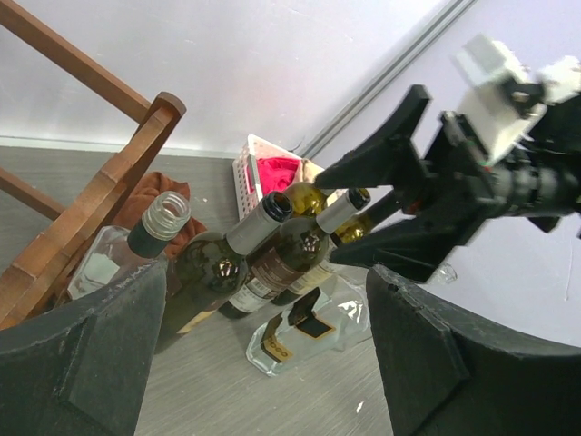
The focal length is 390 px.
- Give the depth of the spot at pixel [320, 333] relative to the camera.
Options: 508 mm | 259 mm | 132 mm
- 508 mm
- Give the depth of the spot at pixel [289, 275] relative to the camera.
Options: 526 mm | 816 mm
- 526 mm
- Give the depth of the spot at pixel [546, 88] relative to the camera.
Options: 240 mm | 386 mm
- 240 mm
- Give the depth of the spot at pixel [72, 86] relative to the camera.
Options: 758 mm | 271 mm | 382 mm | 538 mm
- 538 mm
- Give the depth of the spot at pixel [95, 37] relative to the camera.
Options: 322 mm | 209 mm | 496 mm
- 496 mm
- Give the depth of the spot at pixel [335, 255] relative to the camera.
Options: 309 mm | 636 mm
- 309 mm
